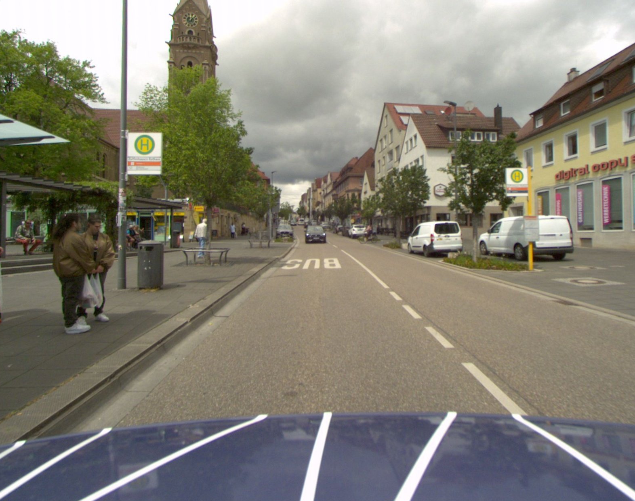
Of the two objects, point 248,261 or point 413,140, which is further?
point 413,140

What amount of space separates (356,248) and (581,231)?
13.1 m

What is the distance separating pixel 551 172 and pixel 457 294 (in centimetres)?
1920

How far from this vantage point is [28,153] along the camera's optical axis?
4.34 meters

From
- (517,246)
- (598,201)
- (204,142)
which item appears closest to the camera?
(204,142)

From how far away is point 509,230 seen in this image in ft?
50.2

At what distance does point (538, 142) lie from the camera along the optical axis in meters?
23.8

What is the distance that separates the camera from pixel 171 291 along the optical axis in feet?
28.3

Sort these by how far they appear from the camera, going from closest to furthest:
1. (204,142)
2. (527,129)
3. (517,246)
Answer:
(204,142) → (517,246) → (527,129)

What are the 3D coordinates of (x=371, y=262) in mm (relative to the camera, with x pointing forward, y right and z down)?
(15612, 2310, 507)

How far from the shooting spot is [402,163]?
136ft

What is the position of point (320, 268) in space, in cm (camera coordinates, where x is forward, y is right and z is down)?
(1433, 14, 68)

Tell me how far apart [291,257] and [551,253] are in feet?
39.0

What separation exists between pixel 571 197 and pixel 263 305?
69.2 ft

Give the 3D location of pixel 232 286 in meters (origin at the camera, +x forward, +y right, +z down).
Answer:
(9.50, -2.14, 0.89)

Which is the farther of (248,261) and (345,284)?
(248,261)

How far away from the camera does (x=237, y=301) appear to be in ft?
28.0

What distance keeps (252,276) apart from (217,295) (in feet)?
10.1

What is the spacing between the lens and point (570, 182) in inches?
825

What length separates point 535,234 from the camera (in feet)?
37.7

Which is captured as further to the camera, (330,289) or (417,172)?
(417,172)

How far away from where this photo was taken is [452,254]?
610 inches

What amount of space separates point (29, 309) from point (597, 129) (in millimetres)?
24822
